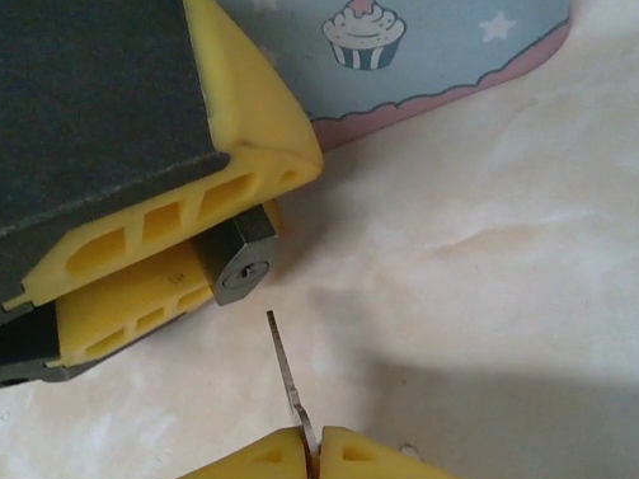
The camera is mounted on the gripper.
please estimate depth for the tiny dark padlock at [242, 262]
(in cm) 10
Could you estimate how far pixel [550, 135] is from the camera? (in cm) 11
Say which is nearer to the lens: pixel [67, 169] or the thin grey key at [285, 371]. pixel [67, 169]
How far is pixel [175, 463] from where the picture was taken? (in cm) 13
